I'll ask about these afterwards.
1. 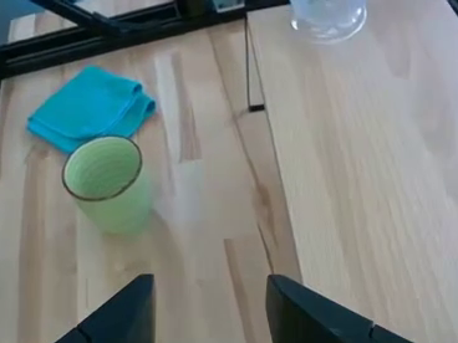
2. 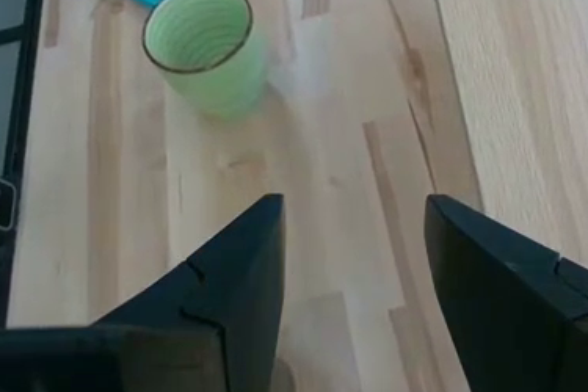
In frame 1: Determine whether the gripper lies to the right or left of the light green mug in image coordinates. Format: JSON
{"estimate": "right"}
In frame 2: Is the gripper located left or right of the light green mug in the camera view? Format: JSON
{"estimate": "right"}
